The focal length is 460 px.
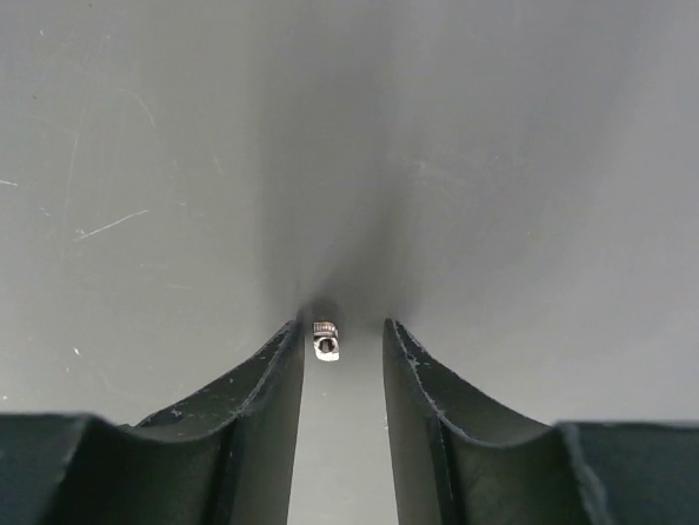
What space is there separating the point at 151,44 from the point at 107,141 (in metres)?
0.028

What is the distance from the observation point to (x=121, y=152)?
122 millimetres

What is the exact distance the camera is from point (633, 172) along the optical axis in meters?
0.133

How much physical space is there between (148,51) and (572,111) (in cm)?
11.0

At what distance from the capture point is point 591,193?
0.135 meters

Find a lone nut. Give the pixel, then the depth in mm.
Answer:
(326, 341), 150 mm

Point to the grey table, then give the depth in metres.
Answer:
(507, 158), 0.129 metres

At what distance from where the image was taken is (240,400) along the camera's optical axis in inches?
3.26

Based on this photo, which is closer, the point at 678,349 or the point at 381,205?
the point at 381,205

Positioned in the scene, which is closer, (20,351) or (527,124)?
(527,124)

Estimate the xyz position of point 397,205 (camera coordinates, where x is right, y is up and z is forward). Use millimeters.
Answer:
(14, 16, 133)

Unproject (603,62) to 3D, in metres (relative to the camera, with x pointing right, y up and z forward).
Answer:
(0.066, 0.052, 0.119)

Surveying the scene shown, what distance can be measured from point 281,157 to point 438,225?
0.162 ft

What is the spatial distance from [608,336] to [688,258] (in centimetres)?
3.5

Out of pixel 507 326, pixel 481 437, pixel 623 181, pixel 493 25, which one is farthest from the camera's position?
pixel 507 326

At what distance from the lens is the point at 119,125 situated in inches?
4.69

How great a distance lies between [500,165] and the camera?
0.425 ft

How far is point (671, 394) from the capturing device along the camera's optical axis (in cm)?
17.4

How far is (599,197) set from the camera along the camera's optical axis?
13.5cm
